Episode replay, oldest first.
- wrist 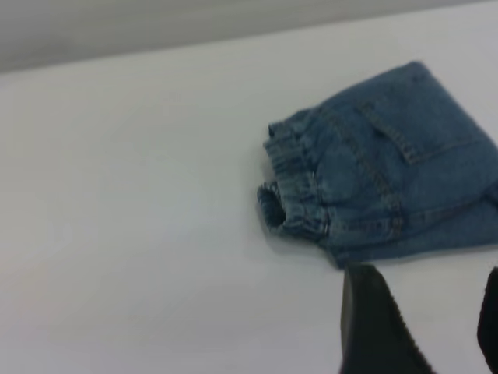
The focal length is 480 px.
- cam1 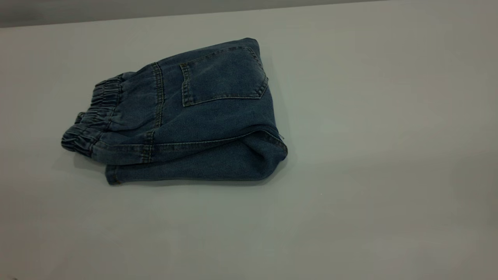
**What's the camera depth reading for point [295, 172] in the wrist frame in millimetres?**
Close to 547 mm.

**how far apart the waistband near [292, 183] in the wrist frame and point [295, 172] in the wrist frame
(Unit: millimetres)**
It's about 13 mm.

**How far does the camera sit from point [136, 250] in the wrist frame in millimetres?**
Roughly 523 mm from the viewpoint.

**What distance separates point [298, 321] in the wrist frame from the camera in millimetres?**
Close to 474 mm.

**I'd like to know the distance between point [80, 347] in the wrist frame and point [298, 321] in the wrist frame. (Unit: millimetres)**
That's roughly 212 mm.

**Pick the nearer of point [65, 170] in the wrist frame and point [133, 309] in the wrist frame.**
The closer one is point [133, 309] in the wrist frame.

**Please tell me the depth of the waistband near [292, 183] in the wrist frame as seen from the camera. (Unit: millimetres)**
I'd estimate 545 mm.

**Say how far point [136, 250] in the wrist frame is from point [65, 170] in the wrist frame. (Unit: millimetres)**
153 mm

